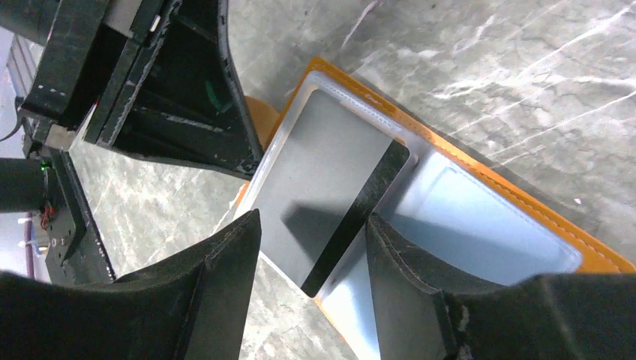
Reading the objects left to right like words in a sentence, does the pale blue pocket at (480, 226) come after or before the grey credit card at (322, 181)?
after
To stop the pale blue pocket at (480, 226) from being pushed sideways into the grey credit card at (322, 181), which side of the pale blue pocket at (480, 226) should a stopper go on, right or left, as the camera sees it?
left
